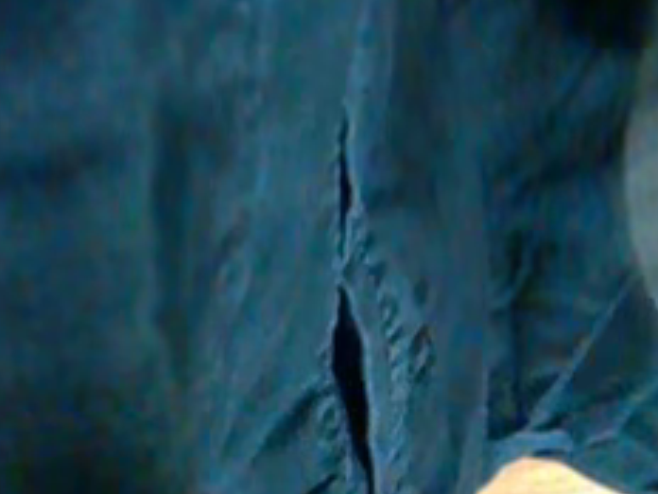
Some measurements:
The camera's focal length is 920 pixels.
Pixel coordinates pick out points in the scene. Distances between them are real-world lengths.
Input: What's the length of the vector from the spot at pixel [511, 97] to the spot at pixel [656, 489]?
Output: ~13.6 cm
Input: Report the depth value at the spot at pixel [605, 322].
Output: ~31.2 cm
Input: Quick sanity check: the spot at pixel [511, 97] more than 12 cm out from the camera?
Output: Yes
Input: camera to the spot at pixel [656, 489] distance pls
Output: ~32.8 cm
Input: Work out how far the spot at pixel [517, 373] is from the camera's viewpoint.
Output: ~31.3 cm
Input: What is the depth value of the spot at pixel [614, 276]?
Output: ~30.8 cm
